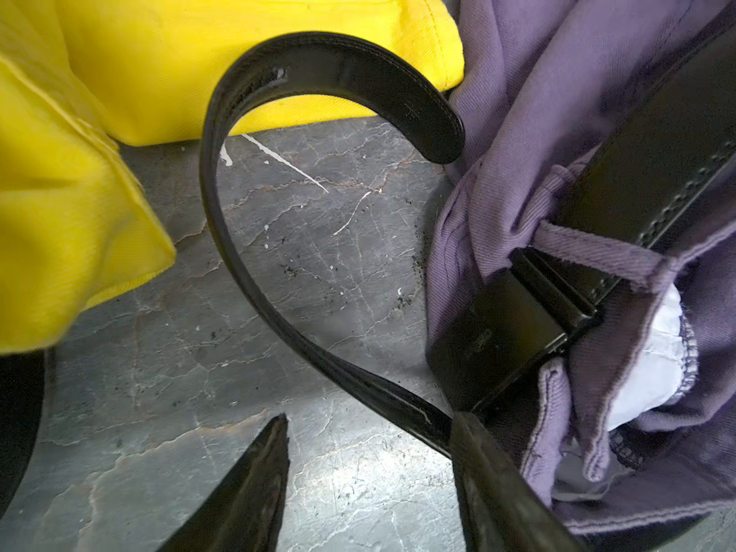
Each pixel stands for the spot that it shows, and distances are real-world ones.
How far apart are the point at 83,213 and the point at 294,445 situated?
13.2cm

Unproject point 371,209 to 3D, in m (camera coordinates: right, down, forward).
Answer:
(0.002, -0.037, 0.180)

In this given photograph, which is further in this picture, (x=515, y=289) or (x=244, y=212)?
(x=244, y=212)

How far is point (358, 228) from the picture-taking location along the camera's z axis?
178 millimetres

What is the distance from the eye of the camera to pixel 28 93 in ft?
0.27

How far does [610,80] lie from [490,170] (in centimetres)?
7.7

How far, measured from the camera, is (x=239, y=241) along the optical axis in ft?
0.55

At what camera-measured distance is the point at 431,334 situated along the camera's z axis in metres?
0.18

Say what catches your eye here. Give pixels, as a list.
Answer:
- black belt [227,239]

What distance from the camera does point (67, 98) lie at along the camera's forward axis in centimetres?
9.5

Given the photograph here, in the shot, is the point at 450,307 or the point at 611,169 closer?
the point at 611,169

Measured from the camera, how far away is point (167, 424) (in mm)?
155

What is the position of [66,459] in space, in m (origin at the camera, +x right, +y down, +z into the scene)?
(-0.139, 0.079, 0.148)

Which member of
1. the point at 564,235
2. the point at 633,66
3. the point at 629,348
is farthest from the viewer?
the point at 633,66

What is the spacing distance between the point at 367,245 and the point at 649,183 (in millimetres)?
126

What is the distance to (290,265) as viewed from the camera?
171mm

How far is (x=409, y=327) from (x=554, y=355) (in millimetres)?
74

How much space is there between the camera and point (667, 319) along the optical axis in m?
0.12
